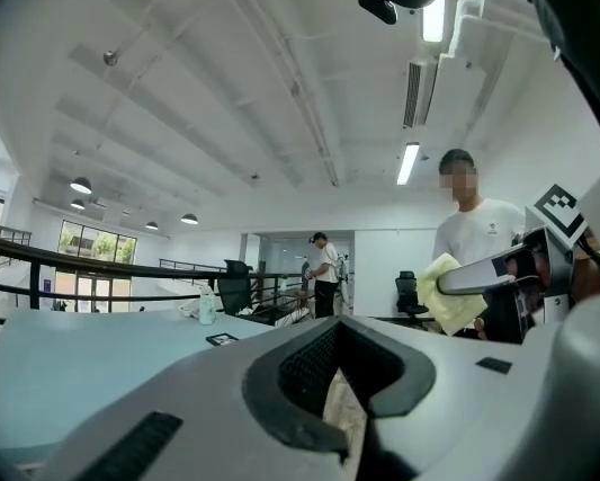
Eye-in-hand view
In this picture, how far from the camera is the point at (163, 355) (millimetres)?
426mm.
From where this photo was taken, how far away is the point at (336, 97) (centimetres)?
209.8cm.
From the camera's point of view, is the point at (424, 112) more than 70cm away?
Yes.
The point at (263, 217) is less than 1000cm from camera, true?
Yes.
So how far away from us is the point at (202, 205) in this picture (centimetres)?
626.9cm.
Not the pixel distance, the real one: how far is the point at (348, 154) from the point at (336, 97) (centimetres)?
154.1cm.
